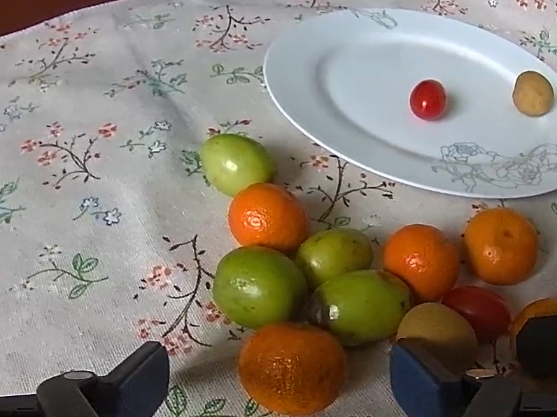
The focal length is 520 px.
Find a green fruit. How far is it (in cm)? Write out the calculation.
Location: (259, 286)
Opposite edges: (216, 267), (298, 308)
Apparent size = sqrt((298 - 216)^2 + (308 - 267)^2) = 92 px
Real size ≈ 3.2 cm
Distance = focal length * real size / apparent size = 520 * 3.2 / 92 = 18.1 cm
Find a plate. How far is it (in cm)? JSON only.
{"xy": [341, 75], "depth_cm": 31.0}
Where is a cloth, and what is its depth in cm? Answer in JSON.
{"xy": [7, 216], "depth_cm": 22.2}
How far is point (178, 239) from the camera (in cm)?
21.6
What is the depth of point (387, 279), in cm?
17.9
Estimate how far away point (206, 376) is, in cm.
17.4
